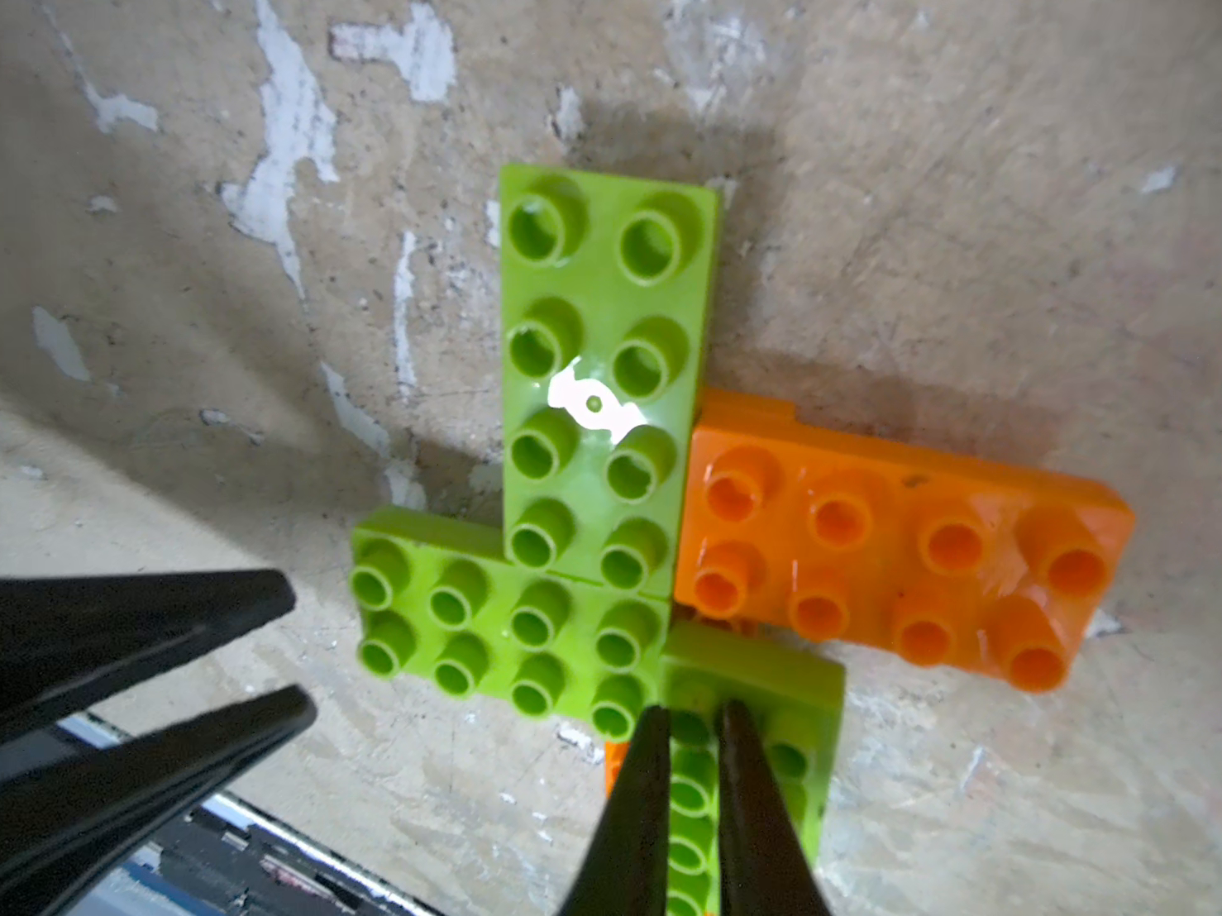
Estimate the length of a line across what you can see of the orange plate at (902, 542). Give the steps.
True size ≈ 6.0 cm
Opposite edges: (686, 496), (1103, 593)
Size in pixels = √((1103 − 686)² + (593 − 496)²) = 428 px
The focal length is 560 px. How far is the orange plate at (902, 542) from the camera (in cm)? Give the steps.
Distance from the camera = focal length × true size ÷ size in pixels = 560 × 6.0 ÷ 428 = 7.9 cm
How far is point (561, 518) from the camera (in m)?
0.094
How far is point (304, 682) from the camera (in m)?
0.156
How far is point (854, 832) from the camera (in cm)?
13.4
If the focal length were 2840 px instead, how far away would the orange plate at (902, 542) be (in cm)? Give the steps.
Distance from the camera = focal length × true size ÷ size in pixels = 2840 × 6.0 ÷ 428 = 39.8 cm
